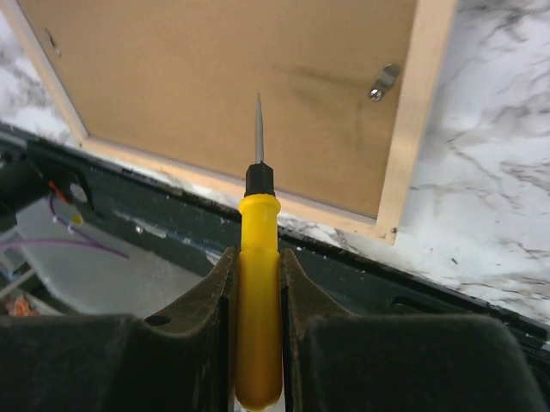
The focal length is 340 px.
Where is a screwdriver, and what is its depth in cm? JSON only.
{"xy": [259, 358], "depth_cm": 10.4}
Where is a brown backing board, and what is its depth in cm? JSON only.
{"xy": [163, 77], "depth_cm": 24.9}
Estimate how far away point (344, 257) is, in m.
0.309
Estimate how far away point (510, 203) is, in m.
0.204
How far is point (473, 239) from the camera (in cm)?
23.0
